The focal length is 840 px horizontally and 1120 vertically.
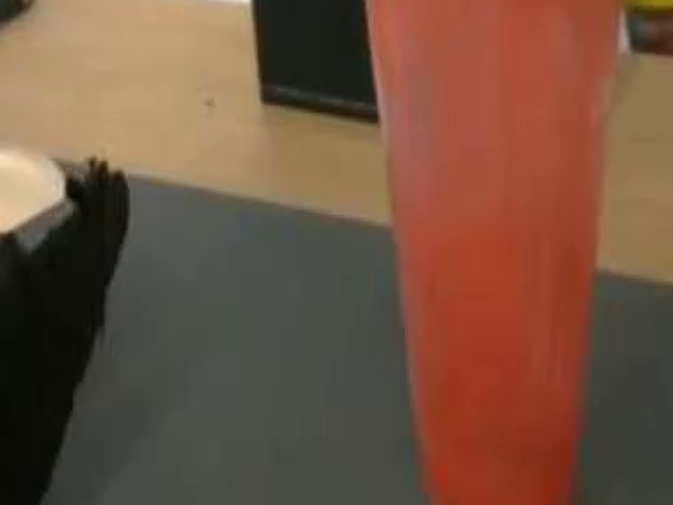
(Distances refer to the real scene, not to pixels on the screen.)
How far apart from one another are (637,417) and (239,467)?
159mm

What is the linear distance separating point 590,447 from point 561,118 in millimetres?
140

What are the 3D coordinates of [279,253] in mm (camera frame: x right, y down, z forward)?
(-28, 0, 446)

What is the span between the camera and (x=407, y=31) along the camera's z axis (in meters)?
0.217

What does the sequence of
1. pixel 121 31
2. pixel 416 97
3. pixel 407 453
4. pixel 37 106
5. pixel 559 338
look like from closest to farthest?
1. pixel 416 97
2. pixel 559 338
3. pixel 407 453
4. pixel 37 106
5. pixel 121 31

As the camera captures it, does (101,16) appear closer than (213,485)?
No

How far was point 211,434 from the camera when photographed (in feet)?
1.164

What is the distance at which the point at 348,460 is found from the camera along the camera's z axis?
1.099 feet

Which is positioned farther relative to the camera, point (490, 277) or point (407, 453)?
point (407, 453)

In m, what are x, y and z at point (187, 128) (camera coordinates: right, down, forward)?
(-0.098, -0.063, 0.578)

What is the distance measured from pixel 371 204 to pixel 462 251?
237 millimetres

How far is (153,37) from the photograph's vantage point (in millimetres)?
715

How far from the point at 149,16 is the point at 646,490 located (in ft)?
1.902

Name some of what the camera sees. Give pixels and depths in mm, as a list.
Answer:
- cup (493, 185): 227 mm

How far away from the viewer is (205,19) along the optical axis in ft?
2.431

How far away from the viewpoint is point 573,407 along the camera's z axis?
0.897 feet

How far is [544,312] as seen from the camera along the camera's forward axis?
247mm

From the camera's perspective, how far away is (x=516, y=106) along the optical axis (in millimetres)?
215
